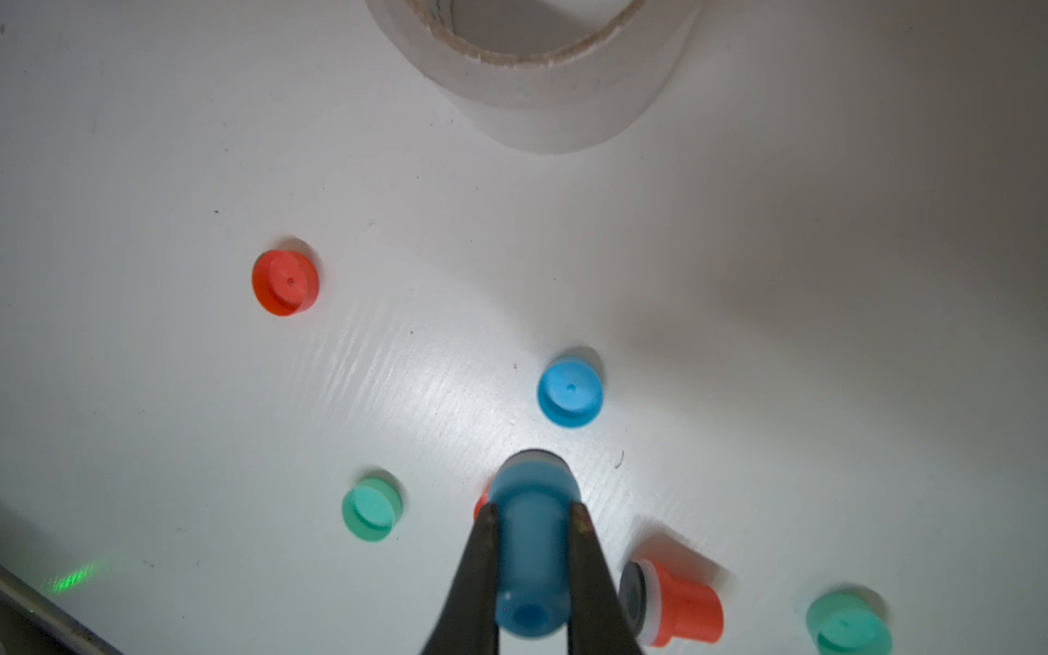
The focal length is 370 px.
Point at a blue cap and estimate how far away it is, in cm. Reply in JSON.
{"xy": [569, 391], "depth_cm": 14.8}
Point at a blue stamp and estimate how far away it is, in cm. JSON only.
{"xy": [529, 573], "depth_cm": 7.0}
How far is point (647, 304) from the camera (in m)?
0.145
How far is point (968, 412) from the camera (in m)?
0.135
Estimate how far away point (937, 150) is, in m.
0.124
